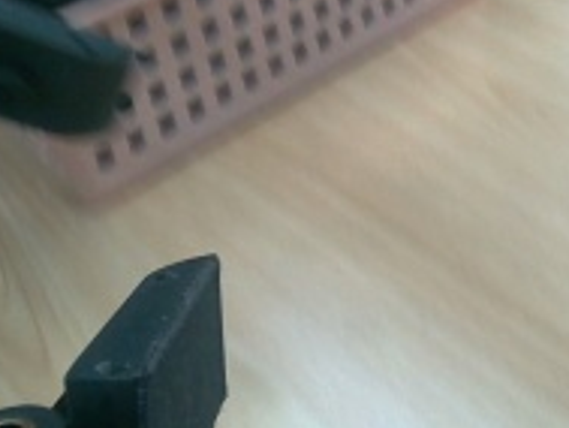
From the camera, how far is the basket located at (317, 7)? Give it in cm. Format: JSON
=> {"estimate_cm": 31.1}
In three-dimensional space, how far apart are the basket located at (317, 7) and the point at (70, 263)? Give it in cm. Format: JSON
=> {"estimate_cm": 15.9}
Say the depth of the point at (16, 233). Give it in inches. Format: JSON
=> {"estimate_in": 11.2}
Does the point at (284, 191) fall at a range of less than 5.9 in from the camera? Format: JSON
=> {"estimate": false}
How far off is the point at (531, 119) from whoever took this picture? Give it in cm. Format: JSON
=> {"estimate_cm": 29.6}
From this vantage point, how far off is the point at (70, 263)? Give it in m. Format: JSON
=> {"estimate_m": 0.267}
